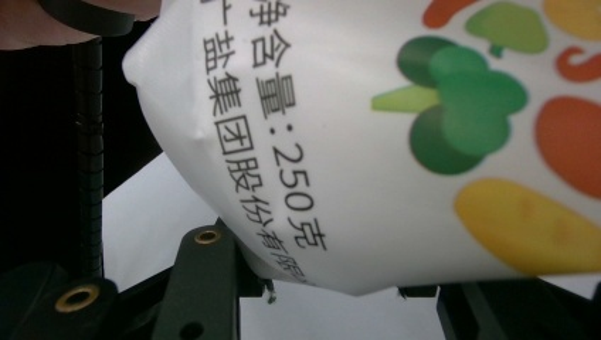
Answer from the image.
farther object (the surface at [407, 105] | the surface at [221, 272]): The surface at [221, 272].
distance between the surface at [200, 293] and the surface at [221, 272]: 7 mm.
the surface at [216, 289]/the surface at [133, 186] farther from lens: The surface at [133, 186].
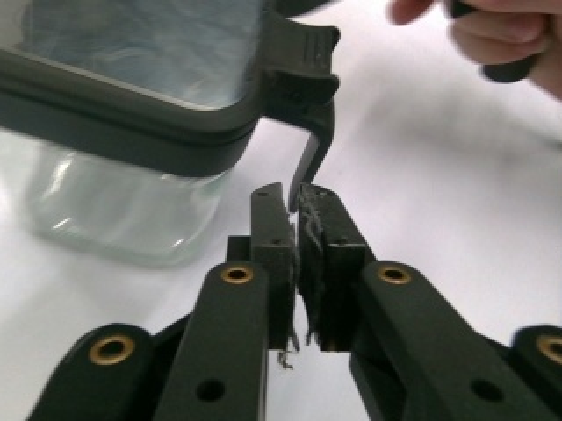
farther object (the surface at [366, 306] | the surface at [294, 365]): The surface at [294, 365].
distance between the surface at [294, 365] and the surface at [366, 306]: 89 mm.
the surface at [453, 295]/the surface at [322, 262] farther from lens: The surface at [453, 295].
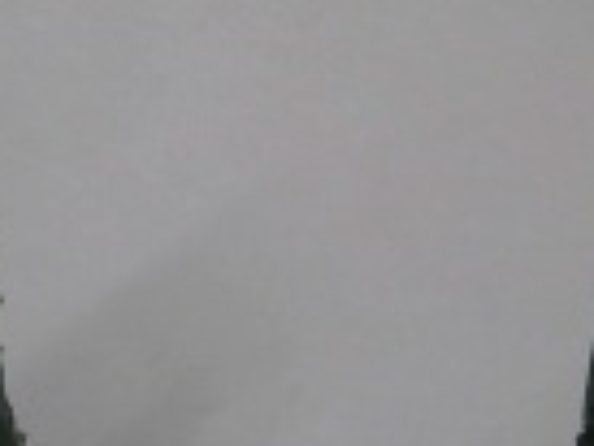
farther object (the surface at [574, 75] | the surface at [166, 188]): The surface at [574, 75].
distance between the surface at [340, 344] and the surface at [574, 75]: 105 mm.
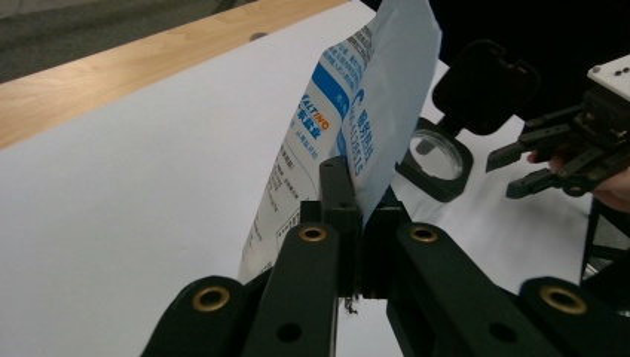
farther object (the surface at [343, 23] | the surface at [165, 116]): The surface at [343, 23].
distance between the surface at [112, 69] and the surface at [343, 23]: 352 mm.
